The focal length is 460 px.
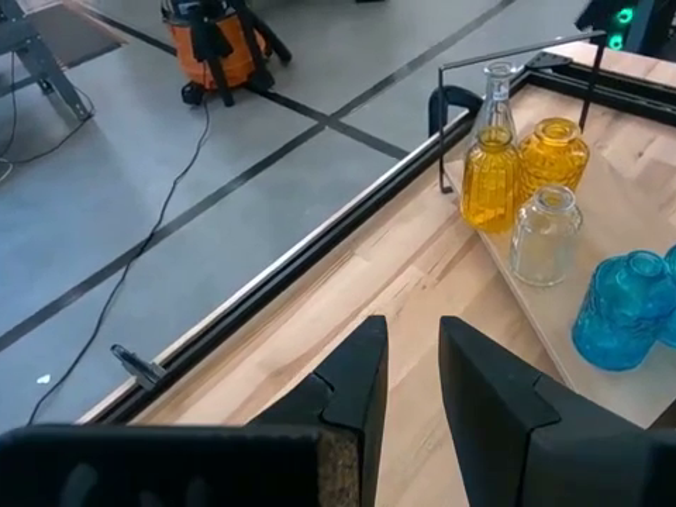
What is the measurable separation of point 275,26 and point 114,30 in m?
1.31

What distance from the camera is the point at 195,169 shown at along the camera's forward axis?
2.24 meters

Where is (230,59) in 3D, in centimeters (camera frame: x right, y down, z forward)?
(-56.6, -102.7, 247.1)

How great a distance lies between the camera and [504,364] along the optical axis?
0.251ft

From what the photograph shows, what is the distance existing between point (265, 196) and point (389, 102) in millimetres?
873

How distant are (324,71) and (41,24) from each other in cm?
265.4

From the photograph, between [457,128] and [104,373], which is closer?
[457,128]

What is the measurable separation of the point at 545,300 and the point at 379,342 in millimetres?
399

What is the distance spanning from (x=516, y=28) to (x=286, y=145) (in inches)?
66.58

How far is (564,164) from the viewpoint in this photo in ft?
1.47

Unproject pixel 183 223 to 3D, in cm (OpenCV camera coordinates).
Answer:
(-64.9, -12.8, 199.3)

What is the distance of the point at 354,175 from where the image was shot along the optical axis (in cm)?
201.6

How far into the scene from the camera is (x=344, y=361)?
0.08m

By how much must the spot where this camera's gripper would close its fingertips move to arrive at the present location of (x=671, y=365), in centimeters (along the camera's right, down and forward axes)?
(26.8, 7.7, 26.0)

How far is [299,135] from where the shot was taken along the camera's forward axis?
2298 millimetres

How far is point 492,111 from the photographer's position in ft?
1.60

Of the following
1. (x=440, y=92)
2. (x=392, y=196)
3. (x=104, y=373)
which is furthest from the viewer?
(x=104, y=373)

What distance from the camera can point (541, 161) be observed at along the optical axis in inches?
17.96

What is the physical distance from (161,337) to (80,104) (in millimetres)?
1776

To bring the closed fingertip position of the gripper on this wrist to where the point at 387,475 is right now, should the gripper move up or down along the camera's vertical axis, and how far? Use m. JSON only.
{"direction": "down", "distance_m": 0.175}

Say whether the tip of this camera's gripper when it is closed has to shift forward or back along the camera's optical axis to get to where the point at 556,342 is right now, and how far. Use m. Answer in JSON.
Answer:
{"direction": "forward", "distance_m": 0.294}

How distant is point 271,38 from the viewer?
263.6 cm

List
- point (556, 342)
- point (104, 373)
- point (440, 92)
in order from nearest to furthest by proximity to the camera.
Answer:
point (556, 342)
point (440, 92)
point (104, 373)

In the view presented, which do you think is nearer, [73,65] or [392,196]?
[392,196]

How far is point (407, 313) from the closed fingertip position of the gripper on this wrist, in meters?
0.40

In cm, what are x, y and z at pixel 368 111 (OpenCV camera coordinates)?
(15.9, -72.8, 234.5)
